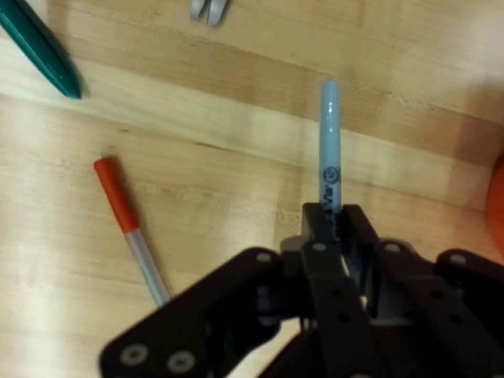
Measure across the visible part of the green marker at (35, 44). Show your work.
Actual size ≈ 1.6 cm
Endpoints: (25, 53), (50, 32)
Size in pixels = sqrt((50 - 25)^2 + (53 - 32)^2) = 33 px
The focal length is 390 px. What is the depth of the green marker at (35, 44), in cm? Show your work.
Distance from the camera = focal length * actual size / size in pixels = 390 * 1.6 / 33 = 18.9 cm
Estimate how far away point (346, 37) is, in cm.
20.9
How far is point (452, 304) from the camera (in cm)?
9.2
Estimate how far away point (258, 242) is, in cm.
23.7
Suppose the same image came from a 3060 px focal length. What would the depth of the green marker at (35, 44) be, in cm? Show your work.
Distance from the camera = focal length * actual size / size in pixels = 3060 * 1.6 / 33 = 148.4 cm
